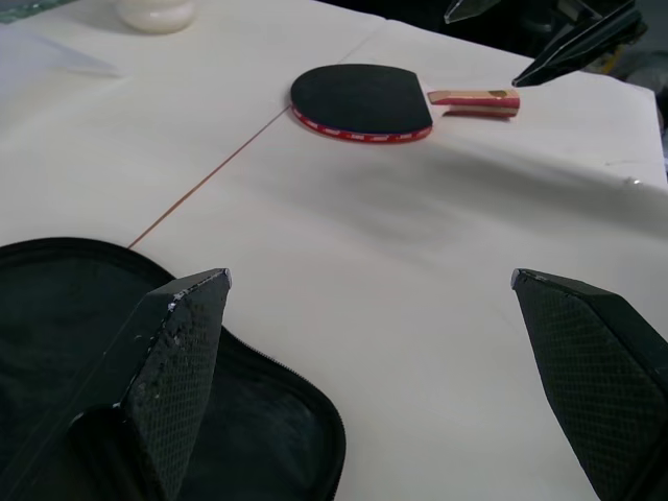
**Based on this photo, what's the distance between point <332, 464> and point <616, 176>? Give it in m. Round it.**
0.39 meters

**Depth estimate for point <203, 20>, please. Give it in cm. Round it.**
56 centimeters

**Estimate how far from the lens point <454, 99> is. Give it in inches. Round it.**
18 inches

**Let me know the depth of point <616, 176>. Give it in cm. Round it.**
41 centimeters

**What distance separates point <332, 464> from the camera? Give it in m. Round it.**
0.20 meters

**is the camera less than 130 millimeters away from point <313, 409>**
No

